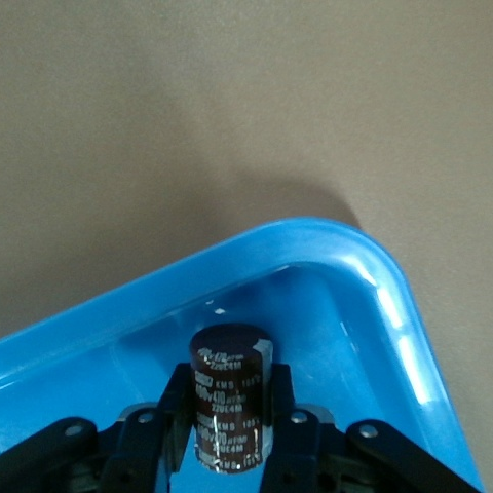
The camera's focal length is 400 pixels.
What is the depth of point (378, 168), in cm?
14.5
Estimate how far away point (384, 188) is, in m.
0.146
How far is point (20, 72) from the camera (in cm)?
13.8
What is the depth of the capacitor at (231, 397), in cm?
14.0
